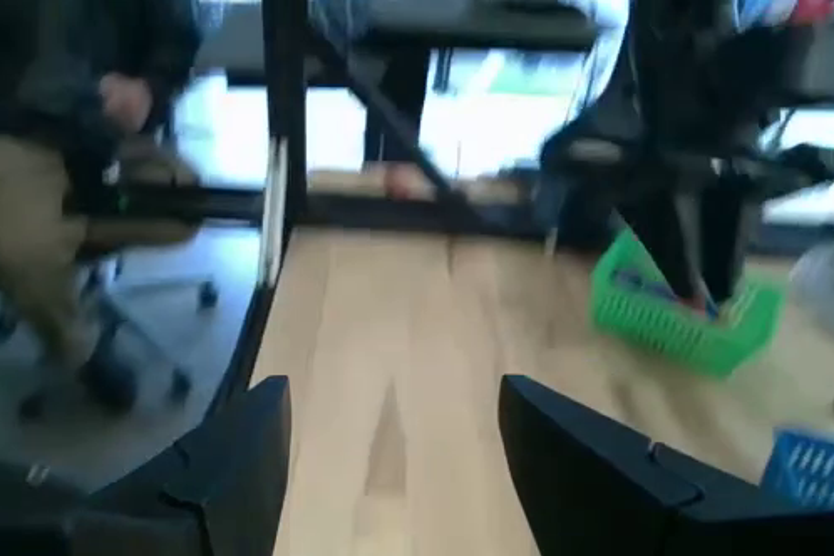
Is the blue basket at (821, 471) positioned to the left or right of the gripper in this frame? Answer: right
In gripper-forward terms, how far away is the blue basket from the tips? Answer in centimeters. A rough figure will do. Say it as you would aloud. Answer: twenty-two centimetres
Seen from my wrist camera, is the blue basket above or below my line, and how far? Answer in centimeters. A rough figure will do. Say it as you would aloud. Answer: down nineteen centimetres
